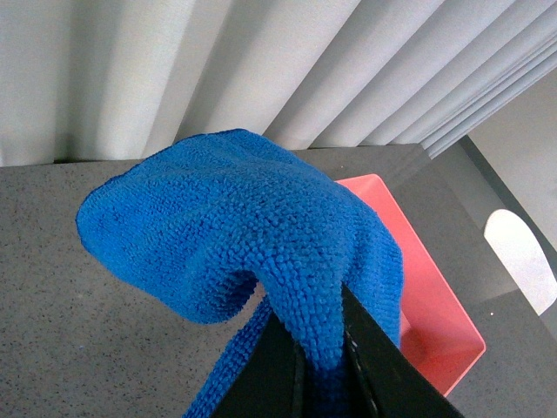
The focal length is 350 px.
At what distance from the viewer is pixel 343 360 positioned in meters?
0.07

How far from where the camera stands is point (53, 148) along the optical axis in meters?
0.45

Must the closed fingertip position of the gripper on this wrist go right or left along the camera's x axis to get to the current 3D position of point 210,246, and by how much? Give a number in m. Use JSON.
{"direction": "left", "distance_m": 0.027}

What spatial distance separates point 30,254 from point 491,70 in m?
0.87

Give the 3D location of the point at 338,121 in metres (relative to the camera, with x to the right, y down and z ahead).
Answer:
(0.119, -0.184, 0.691)

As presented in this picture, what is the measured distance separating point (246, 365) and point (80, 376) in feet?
1.18

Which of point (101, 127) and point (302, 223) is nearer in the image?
point (302, 223)

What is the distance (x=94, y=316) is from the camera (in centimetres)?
37.6

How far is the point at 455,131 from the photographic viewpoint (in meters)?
0.95

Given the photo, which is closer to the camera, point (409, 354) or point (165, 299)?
point (165, 299)

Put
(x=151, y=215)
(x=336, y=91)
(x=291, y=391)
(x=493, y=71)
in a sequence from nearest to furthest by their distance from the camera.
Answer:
1. (x=291, y=391)
2. (x=151, y=215)
3. (x=336, y=91)
4. (x=493, y=71)

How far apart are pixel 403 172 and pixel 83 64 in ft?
2.45

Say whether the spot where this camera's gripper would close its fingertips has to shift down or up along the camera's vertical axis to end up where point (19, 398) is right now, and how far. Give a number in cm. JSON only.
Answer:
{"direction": "down", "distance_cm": 14.4}

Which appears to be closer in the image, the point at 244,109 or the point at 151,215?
the point at 151,215

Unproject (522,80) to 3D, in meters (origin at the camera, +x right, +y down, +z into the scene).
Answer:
(0.572, -0.313, 0.805)

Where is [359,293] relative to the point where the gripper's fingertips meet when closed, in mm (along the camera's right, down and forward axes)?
(17, 3, 8)

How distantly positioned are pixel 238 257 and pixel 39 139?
440mm

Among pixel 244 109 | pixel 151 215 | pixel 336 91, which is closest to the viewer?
pixel 151 215

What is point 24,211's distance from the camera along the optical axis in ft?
1.32

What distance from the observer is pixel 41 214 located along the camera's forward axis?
410 mm

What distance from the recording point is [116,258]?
0.13 metres

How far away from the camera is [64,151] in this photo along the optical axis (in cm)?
47.5

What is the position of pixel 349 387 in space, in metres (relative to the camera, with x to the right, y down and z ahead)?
(0.014, 0.035, 0.070)

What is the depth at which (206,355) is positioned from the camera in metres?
0.41

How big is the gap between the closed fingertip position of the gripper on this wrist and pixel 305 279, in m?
0.03

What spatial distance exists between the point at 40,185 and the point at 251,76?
302 mm

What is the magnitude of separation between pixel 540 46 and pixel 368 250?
830mm
